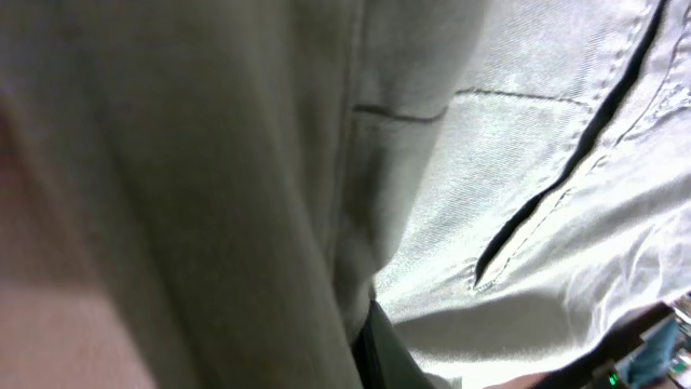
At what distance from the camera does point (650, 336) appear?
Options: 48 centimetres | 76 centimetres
48 centimetres
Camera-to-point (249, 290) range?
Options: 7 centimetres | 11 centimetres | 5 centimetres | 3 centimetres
7 centimetres
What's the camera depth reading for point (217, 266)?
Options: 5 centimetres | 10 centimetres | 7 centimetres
7 centimetres
